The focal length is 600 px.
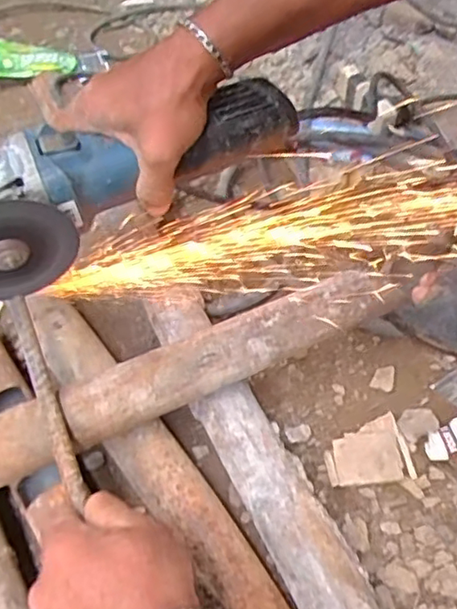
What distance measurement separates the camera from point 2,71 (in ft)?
2.725

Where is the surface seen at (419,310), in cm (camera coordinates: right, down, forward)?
(17.4, 0.5, 55.1)

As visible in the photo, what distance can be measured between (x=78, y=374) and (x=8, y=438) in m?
0.101

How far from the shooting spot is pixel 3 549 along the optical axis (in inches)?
16.51

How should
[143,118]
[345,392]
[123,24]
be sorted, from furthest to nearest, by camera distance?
[123,24] → [345,392] → [143,118]

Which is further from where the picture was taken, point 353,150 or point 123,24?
point 123,24

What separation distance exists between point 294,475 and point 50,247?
0.244m

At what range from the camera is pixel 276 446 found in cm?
46.4

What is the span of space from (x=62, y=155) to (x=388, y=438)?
1.129ft

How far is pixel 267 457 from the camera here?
45.5cm

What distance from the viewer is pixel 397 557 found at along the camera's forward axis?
46.6cm

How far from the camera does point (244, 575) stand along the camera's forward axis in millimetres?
406

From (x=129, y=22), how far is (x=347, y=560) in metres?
0.853

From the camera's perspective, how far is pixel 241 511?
48.1 cm

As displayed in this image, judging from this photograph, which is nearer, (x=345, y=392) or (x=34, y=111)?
(x=345, y=392)

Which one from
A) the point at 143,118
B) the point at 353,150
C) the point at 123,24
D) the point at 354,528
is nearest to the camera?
the point at 143,118

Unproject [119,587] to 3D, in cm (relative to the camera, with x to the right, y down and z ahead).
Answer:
(-5.4, 14.0, 30.4)

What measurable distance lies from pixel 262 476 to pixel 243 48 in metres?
0.301

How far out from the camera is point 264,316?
0.473 meters

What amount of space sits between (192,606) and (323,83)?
0.723m

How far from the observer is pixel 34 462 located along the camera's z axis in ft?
1.366

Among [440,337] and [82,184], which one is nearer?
[82,184]

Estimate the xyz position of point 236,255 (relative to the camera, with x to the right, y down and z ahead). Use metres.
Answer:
(0.007, -0.043, 0.526)
